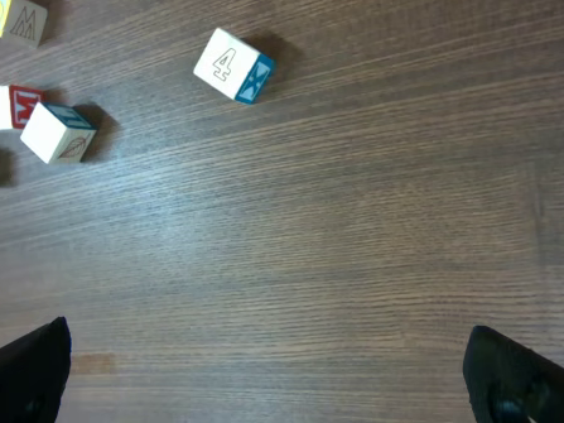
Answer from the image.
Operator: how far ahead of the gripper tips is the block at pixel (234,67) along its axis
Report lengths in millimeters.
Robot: 165
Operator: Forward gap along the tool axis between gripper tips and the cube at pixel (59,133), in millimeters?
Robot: 188
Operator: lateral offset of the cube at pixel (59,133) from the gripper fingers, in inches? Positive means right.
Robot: -5.4
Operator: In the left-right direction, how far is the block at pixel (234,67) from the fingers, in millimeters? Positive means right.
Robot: -20
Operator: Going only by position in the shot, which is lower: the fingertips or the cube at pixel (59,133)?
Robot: the fingertips
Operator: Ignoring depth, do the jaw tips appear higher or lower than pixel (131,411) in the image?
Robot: higher
